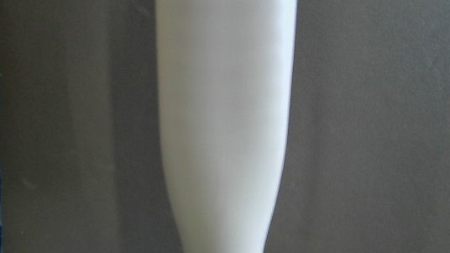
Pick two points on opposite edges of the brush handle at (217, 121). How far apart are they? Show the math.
Physical span ≈ 3.8 cm
Edge pixels: (159, 121), (287, 121)
Apparent span = 287 − 159 = 128 px
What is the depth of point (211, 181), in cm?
10.7
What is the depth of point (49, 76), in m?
0.199
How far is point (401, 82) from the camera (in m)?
0.195
